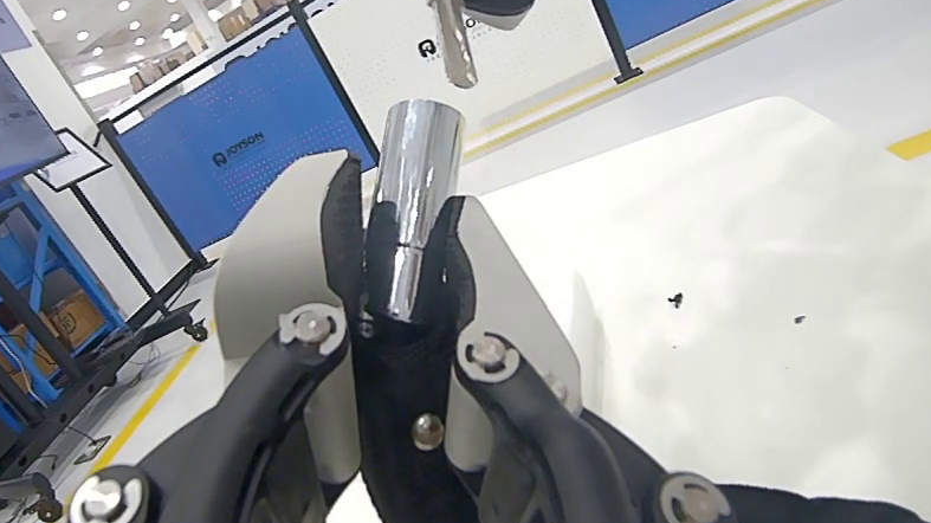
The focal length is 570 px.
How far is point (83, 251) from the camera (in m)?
3.20
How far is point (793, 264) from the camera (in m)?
0.35
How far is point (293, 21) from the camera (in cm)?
319.1
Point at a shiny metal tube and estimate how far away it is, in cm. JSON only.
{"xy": [421, 136], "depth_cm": 13.3}
